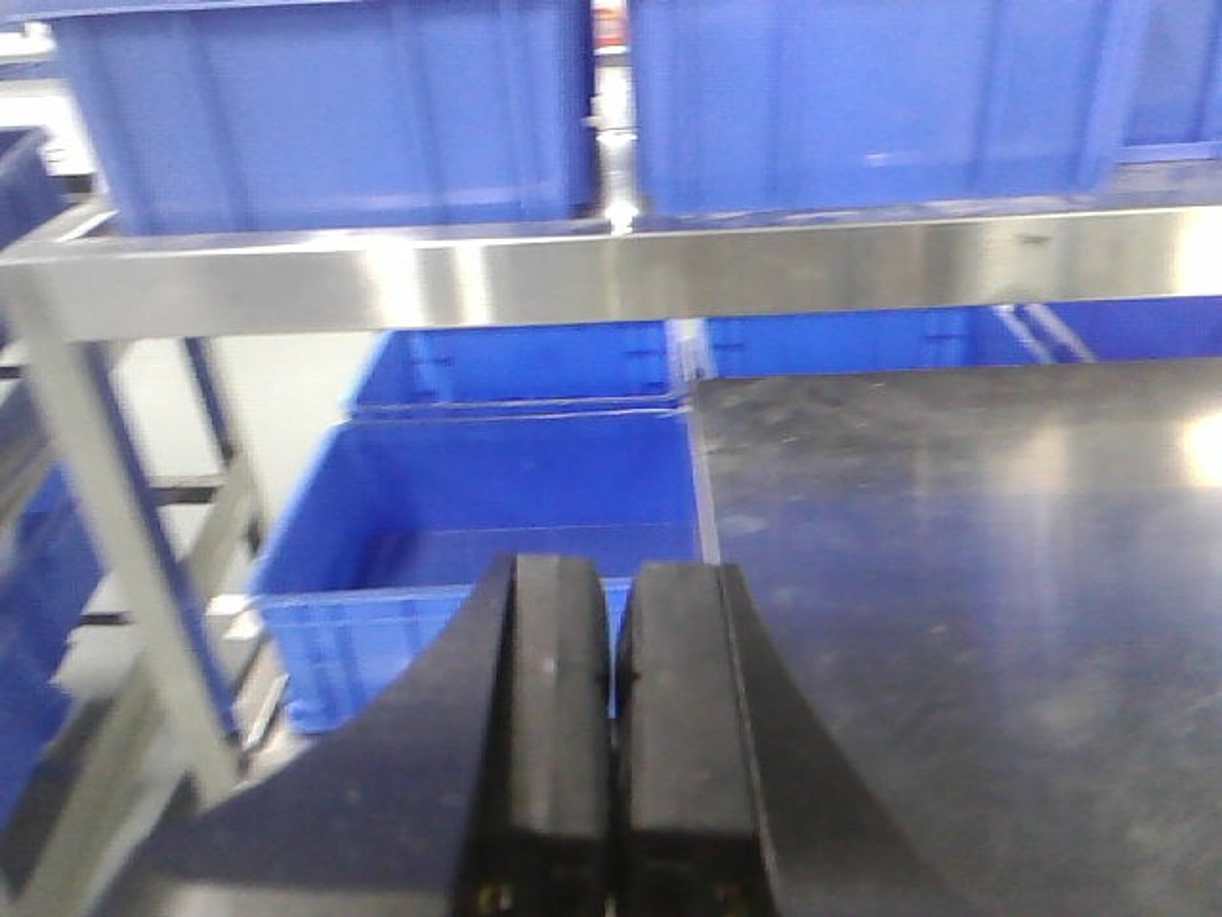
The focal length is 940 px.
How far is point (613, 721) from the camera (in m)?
0.094
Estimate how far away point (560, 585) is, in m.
0.111
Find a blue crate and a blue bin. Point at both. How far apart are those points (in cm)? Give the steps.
Blue crate: pixel (774, 104), depth ≈ 61.6 cm
Blue bin: pixel (249, 113), depth ≈ 61.6 cm
Difference in the image plane ≈ 34.1 cm
Depth difference = 61.6 - 61.6 = 0.0 cm
Straight-line distance = sqrt(difference in the image plane^2 + depth difference^2) = sqrt(34.1^2 + 0.0^2) = 34.1 cm
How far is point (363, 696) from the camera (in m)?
0.920
